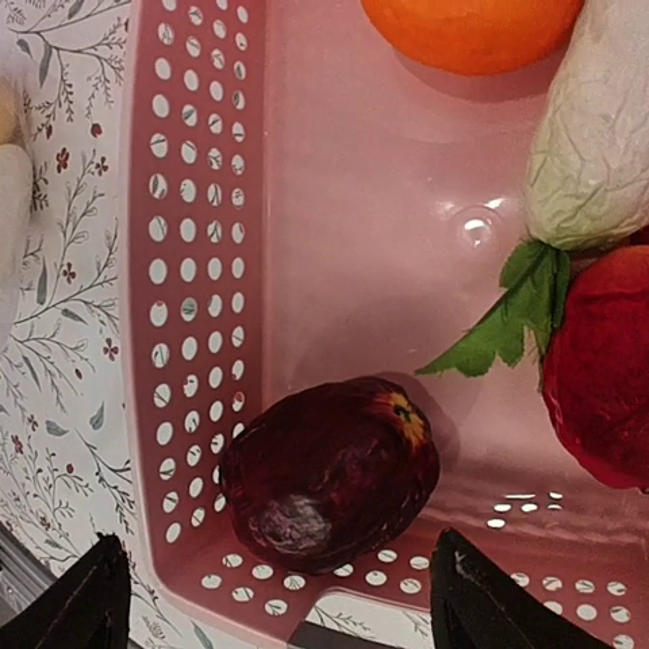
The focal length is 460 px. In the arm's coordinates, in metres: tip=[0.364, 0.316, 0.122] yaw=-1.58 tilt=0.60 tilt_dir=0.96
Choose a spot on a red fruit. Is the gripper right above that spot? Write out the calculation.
Red fruit: pixel (329, 476)
Spot straight below the gripper: (353, 475)
Offset right in the picture ≈ -0.008 m
Offset up in the picture ≈ 0.000 m
Picture right, in the arm's axes = (cos(yaw), sin(yaw)) = (cos(-1.58), sin(-1.58)) = (-0.009, -1.000)
Picture up, in the arm's axes = (-sin(yaw), cos(yaw)) = (1.000, -0.009)
Move = offset right × picture right + offset up × picture up = -0.008 × (-0.009, -1.000) + 0.000 × (1.000, -0.009) = (0.000, 0.008) m
New position = tip + move = (0.364, 0.316) + (0.000, 0.008) = (0.364, 0.324) m
Length of the move = √(0.000² + 0.008²) = 0.008 m
Lined up (within 0.02 m)? 0.008 < 0.02, so yes
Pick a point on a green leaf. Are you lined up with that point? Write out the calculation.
Green leaf: pixel (536, 271)
Spot straight below the gripper: (353, 475)
Offset right in the picture ≈ 0.051 m
Offset up in the picture ≈ 0.061 m
Picture right, in the arm's axes = (cos(yaw), sin(yaw)) = (cos(-1.58), sin(-1.58)) = (-0.009, -1.000)
Picture up, in the arm's axes = (-sin(yaw), cos(yaw)) = (1.000, -0.009)
Move = offset right × picture right + offset up × picture up = 0.051 × (-0.009, -1.000) + 0.061 × (1.000, -0.009) = (0.061, -0.052) m
New position = tip + move = (0.364, 0.316) + (0.061, -0.052) = (0.425, 0.264) m
Length of the move = √(0.061² + (-0.052)²) = 0.080 m
Lined up (within 0.02 m)? 0.080 ≥ 0.02, so no
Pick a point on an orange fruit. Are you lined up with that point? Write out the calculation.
Orange fruit: pixel (464, 37)
Spot straight below the gripper: (353, 475)
Offset right in the picture ≈ 0.035 m
Offset up in the picture ≈ 0.136 m
Picture right, in the arm's axes = (cos(yaw), sin(yaw)) = (cos(-1.58), sin(-1.58)) = (-0.009, -1.000)
Picture up, in the arm's axes = (-sin(yaw), cos(yaw)) = (1.000, -0.009)
Move = offset right × picture right + offset up × picture up = 0.035 × (-0.009, -1.000) + 0.136 × (1.000, -0.009) = (0.136, -0.036) m
New position = tip + move = (0.364, 0.316) + (0.136, -0.036) = (0.500, 0.280) m
Length of the move = √(0.136² + (-0.036)²) = 0.141 m
Lined up (within 0.02 m)? 0.141 ≥ 0.02, so no
